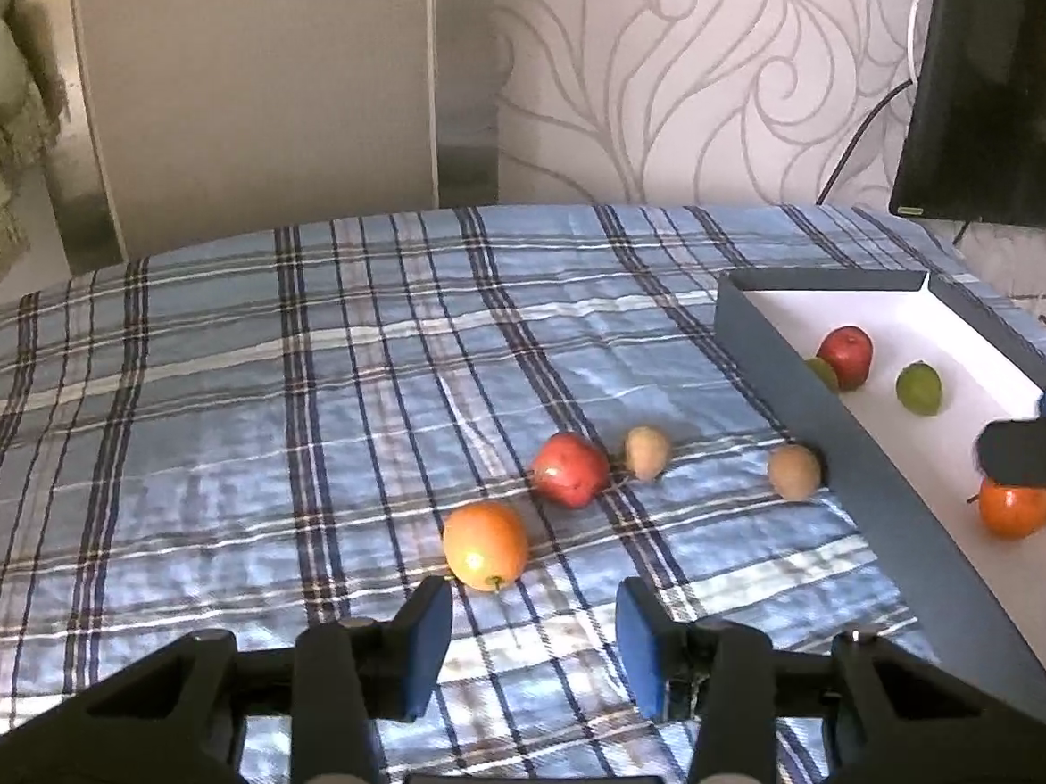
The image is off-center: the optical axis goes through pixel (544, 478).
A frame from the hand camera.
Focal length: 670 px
Q1. Give me the signed offset of the glossy red apple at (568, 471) from the camera along each of the axes x right, y down, z forward, in cm.
A1. (1.4, 1.3, 26.7)

